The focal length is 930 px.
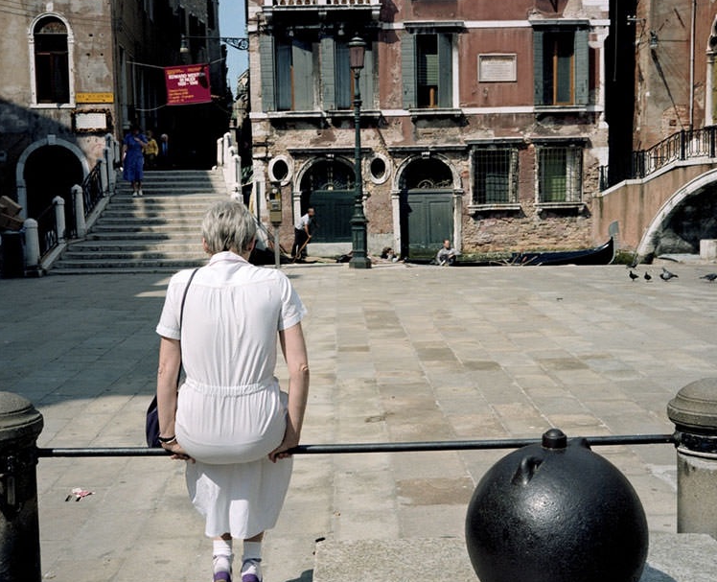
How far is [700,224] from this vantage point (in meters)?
25.6

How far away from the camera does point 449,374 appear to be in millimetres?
8816

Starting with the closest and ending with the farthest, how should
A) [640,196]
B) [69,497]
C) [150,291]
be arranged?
[69,497]
[150,291]
[640,196]

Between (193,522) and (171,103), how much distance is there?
976 inches

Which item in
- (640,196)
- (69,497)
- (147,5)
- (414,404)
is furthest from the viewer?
(147,5)

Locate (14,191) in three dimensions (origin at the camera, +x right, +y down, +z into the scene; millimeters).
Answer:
(-9916, -2876, 26897)

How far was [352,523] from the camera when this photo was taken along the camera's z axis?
5.08 meters

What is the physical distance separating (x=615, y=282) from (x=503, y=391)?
9300mm

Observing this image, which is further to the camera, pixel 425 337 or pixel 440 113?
pixel 440 113

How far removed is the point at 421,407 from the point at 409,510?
2.35m

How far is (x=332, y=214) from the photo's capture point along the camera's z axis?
28.0 meters

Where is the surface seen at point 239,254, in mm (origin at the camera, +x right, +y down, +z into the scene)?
(-468, -143, 3657)

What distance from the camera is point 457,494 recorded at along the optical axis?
216 inches

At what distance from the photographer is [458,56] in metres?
27.9

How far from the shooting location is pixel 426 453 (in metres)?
6.48

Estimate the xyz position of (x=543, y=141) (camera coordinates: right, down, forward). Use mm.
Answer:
(5604, -4517, 28209)

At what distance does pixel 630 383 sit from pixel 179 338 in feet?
18.5

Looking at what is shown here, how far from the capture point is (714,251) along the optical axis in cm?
2160

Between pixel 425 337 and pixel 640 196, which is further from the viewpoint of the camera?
pixel 640 196

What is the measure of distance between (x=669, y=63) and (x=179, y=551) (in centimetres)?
2726

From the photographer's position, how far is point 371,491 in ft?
18.4

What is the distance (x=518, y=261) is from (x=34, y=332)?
17524 millimetres

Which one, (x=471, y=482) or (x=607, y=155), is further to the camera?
(x=607, y=155)
